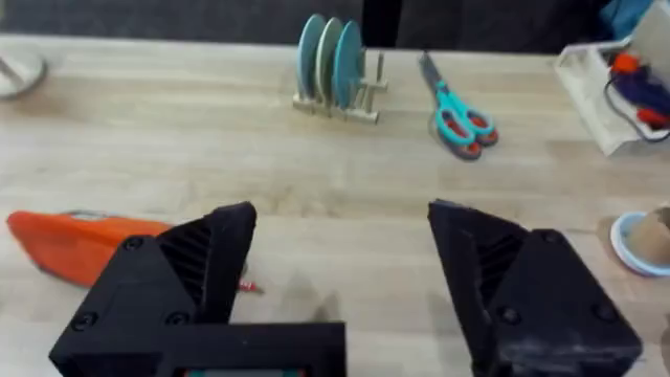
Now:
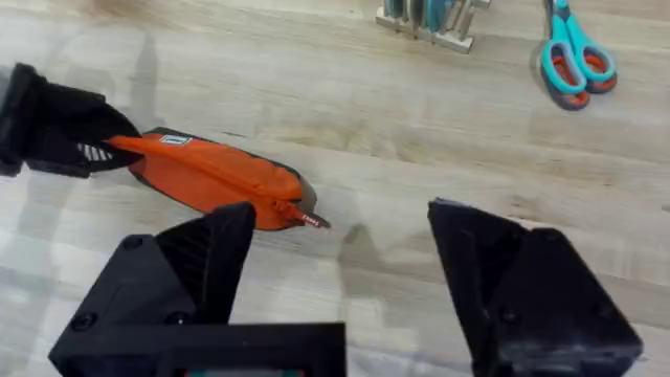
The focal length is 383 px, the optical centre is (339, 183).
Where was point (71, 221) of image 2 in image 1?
out of view
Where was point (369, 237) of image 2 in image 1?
[304, 294]
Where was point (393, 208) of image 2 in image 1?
[328, 264]
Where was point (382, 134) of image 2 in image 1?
[309, 196]
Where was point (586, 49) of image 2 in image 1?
[468, 112]
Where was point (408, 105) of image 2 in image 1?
[330, 169]
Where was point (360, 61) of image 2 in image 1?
[282, 137]
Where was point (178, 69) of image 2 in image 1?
[97, 158]
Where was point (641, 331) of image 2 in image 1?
hidden
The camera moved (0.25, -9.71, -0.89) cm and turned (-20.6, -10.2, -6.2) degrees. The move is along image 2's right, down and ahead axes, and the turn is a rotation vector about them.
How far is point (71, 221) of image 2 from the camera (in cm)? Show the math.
Same point in image 1: out of view, so can't triangulate
Depth by eye ≈ 50.5 cm
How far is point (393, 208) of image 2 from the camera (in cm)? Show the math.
Same point in image 1: (328, 264)
Lens distortion: small
With the camera's turn undone = (328, 264) rotated by (20.6, 10.2, 6.2) degrees = (396, 127)
Shift in y = 127 − 208 = -81 px
Pixels from centre = 127 − 183 = -56 px
Depth = (focal length × move down − pixels from centre × move ahead) ÷ shift = (383 × (-9.71) − (-56) × (-0.89)) ÷ (-81) = (-3718.93 − 49.84) ÷ (-81) = -3768.77 ÷ (-81) = 46.5 cm
